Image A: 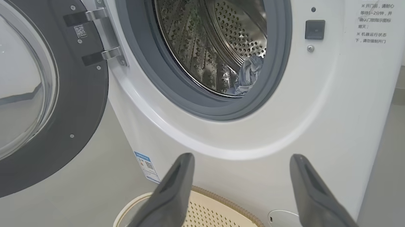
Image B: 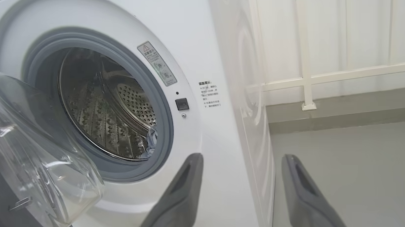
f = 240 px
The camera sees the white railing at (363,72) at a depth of 99.6 centimeters.
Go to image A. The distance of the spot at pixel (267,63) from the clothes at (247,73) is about 17.7 centimeters.
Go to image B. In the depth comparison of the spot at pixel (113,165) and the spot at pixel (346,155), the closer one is the spot at pixel (113,165).
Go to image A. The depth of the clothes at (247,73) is 49.4 centimeters.
